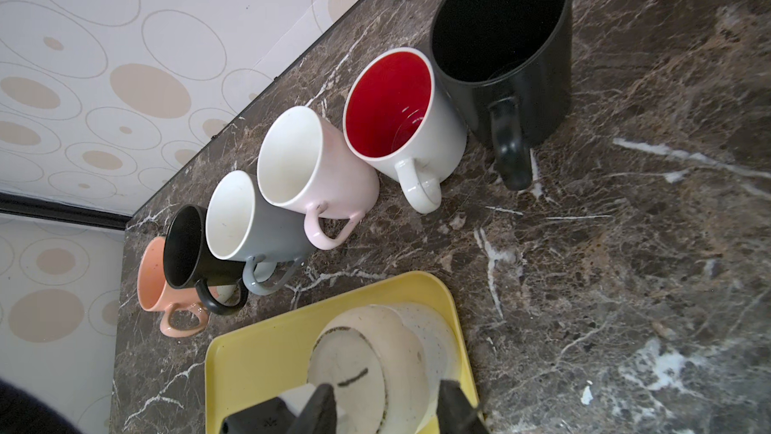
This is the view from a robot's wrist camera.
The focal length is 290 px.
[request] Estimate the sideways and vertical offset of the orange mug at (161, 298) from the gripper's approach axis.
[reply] Left by 27.0 cm / down by 13.4 cm.
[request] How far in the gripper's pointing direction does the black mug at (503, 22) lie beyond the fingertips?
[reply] 18.7 cm.
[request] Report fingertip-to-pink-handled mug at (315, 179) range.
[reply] 16.6 cm.
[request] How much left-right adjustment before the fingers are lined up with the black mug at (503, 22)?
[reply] Right by 8.7 cm.
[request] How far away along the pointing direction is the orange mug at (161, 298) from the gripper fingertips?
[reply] 21.7 cm.
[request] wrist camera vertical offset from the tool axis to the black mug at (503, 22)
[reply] Up by 12.2 cm.
